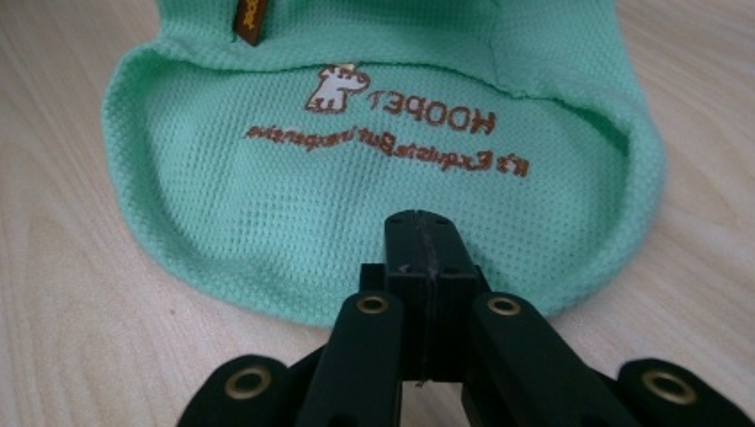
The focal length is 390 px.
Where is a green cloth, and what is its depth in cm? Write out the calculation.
Pixel: (262, 180)
Endpoints: (109, 162), (663, 162)
Size in pixels = 663 - 109 = 554 px
Physical size ~ 17.7 cm
Distance = focal length * physical size / size in pixels = 390 * 17.7 / 554 = 12.5 cm
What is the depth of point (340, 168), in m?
0.111
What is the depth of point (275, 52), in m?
0.151
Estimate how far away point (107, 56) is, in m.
0.168
